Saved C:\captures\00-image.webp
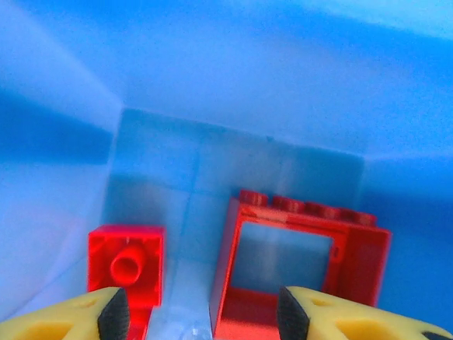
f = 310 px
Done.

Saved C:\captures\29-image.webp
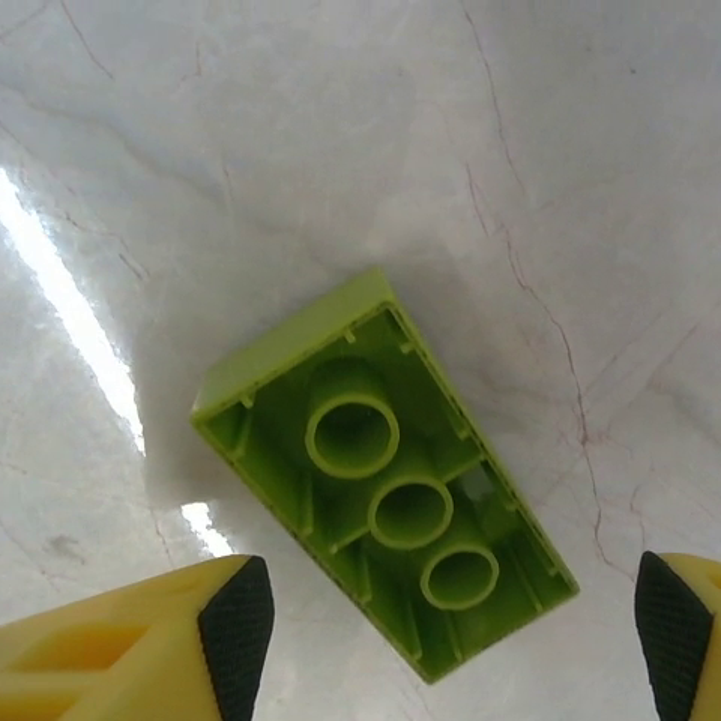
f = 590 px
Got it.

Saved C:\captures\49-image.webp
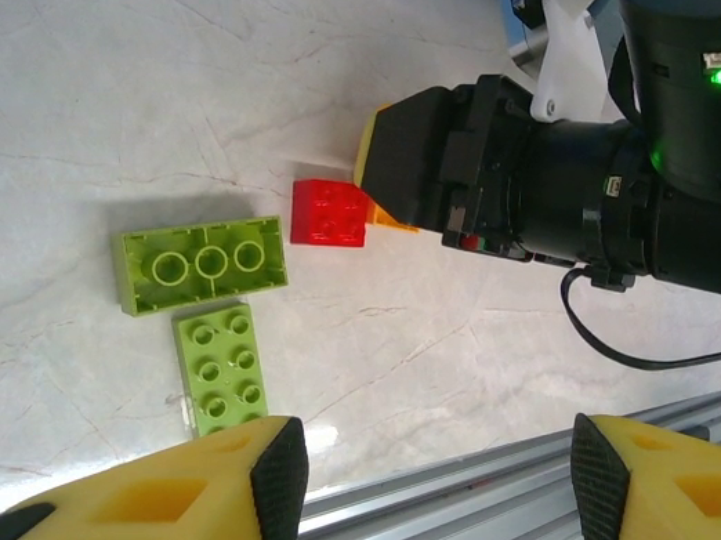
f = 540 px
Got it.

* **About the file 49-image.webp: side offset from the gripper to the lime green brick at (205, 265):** 3.7 in left
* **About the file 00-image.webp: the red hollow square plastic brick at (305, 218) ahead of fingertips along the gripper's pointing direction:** 1.5 in
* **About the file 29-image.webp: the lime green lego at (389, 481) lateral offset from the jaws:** 0.4 in left
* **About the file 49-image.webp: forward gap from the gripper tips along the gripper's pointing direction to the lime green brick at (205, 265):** 4.9 in
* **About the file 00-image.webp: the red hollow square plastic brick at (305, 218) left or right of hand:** right
